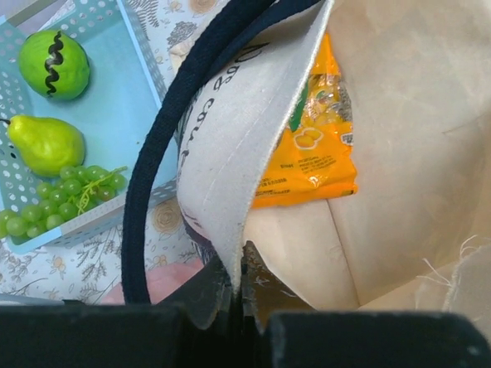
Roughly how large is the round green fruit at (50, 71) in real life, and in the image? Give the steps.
Real size ≈ 7.8 cm
Edges: (37, 92), (72, 38)
Size in pixels = √((72 - 37)² + (92 - 38)²) = 64 px
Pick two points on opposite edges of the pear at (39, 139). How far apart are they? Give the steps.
Real size ≈ 6.1 cm
Edges: (20, 153), (66, 122)
Size in pixels = √((66 - 20)² + (153 - 122)²) = 55 px
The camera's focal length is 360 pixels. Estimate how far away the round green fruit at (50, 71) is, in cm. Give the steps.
Depth = focal length × real size / size in pixels = 360 × 7.8 / 64 = 43.9 cm
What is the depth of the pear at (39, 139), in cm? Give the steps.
Depth = focal length × real size / size in pixels = 360 × 6.1 / 55 = 39.9 cm
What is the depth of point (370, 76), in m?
0.345
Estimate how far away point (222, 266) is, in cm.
11.0
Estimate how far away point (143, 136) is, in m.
0.447
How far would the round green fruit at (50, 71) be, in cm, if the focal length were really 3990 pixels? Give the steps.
Depth = focal length × real size / size in pixels = 3990 × 7.8 / 64 = 486.3 cm
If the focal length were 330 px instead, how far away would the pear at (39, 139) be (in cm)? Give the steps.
Depth = focal length × real size / size in pixels = 330 × 6.1 / 55 = 36.6 cm
